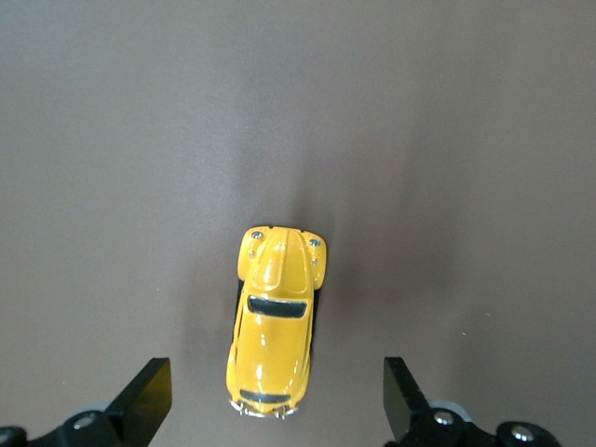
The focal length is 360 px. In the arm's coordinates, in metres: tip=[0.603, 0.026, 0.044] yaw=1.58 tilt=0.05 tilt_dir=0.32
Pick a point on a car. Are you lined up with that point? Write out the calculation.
Car: pixel (274, 321)
Going straight down, the gripper lands at: (279, 347)
Error right in the picture ≈ -0.002 m
Error up in the picture ≈ 0.014 m
Picture right, in the arm's axes = (cos(yaw), sin(yaw)) = (cos(1.58), sin(1.58)) = (-0.009, 1.000)
Picture up, in the arm's axes = (-sin(yaw), cos(yaw)) = (-1.000, -0.009)
Move = error right × picture right + error up × picture up = -0.002 × (-0.009, 1.000) + 0.014 × (-1.000, -0.009) = (-0.014, -0.002) m
Target = tip + move = (0.603, 0.026) + (-0.014, -0.002) = (0.589, 0.024) m
Length of the move = √((-0.014)² + (-0.002)²) = 0.014 m
Lined up (within 0.02 m)? 0.014 < 0.02, so yes
